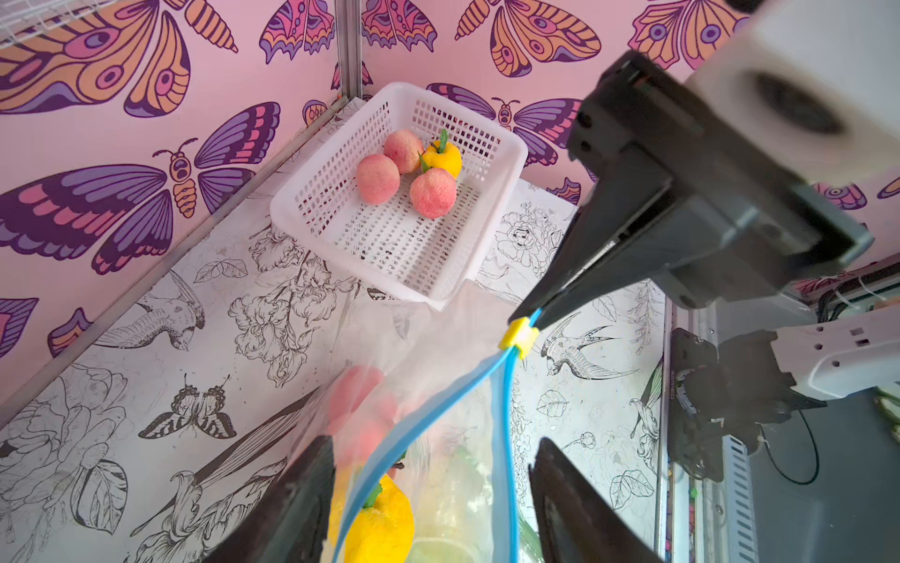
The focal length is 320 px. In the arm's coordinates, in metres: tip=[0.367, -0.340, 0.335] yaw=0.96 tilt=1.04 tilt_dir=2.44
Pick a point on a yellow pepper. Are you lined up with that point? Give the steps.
Yellow pepper: at (382, 521)
Where the gripper would land, going straight down: (392, 479)
Offset right in the picture ≈ -0.011 m
Offset up in the picture ≈ -0.024 m
Picture right, in the arm's axes = (cos(yaw), sin(yaw)) = (cos(0.96), sin(0.96)) = (0.574, 0.819)
Picture up, in the arm's axes = (-sin(yaw), cos(yaw)) = (-0.819, 0.574)
Move = offset right * picture right + offset up * picture up = -0.011 * (0.574, 0.819) + (-0.024) * (-0.819, 0.574) = (0.013, -0.023) m
New position = tip + move = (0.367, -0.340) + (0.013, -0.023) = (0.380, -0.363) m
Distance to move = sqrt(0.013^2 + (-0.023)^2) = 0.026 m
Lined up (within 0.02 m)? 0.026 >= 0.02, so no
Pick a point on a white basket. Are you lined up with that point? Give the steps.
White basket: at (331, 161)
Where the gripper would land, going straight down: (392, 479)
Offset right in the picture ≈ -0.117 m
Offset up in the picture ≈ 0.365 m
Picture right, in the arm's axes = (cos(yaw), sin(yaw)) = (cos(0.96), sin(0.96)) = (0.574, 0.819)
Picture up, in the arm's axes = (-sin(yaw), cos(yaw)) = (-0.819, 0.574)
Move = offset right * picture right + offset up * picture up = -0.117 * (0.574, 0.819) + 0.365 * (-0.819, 0.574) = (-0.366, 0.114) m
New position = tip + move = (0.367, -0.340) + (-0.366, 0.114) = (0.001, -0.226) m
Distance to move = sqrt((-0.366)^2 + 0.114^2) = 0.383 m
Lined up (within 0.02 m)? 0.383 >= 0.02, so no
